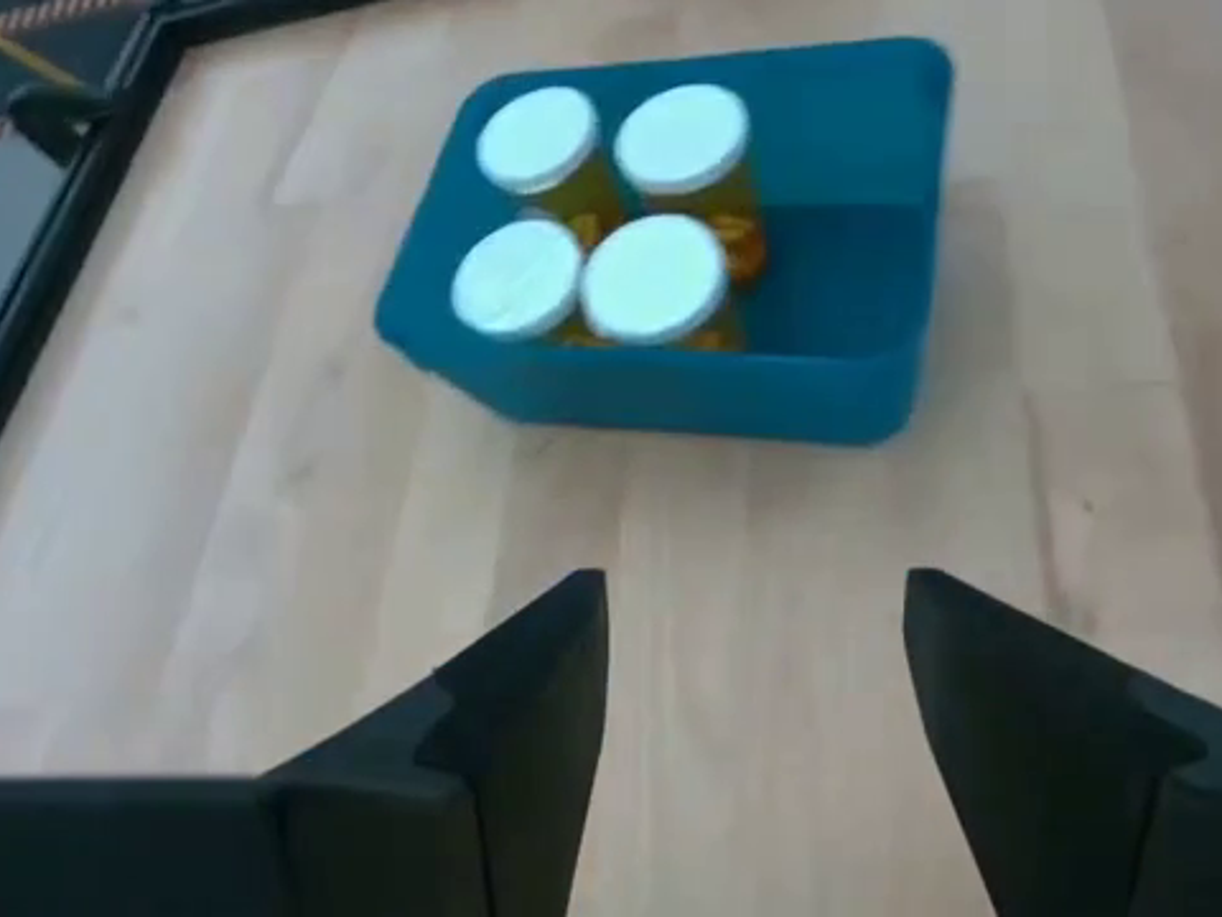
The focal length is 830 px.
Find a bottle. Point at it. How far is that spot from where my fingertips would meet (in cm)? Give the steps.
Where the fingertips would meet: pixel (763, 610), depth ≈ 11.0 cm
Bottle: pixel (683, 136), depth ≈ 27.4 cm
Ahead = object depth - fingertip depth = 27.4 - 11.0 = 16.4 cm
Right of the fingertips ≈ -1.1 cm
Down from the fingertips ≈ -12.9 cm
Distance = √(ahead² + right² + down²) = √(16.4² + (-1.1)² + (-12.9)²) = 20.9 cm
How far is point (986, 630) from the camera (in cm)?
8.5
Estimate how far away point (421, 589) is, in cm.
30.8
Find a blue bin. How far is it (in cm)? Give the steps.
Position in the image: (846, 100)
Edge pixels: (648, 428), (674, 62)
Apparent size = √((674 - 648)² + (428 - 62)²) = 367 px
Actual size ≈ 13.0 cm
Depth = focal length × actual size / apparent size = 830 × 13.0 / 367 = 29.4 cm
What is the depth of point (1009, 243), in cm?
30.0
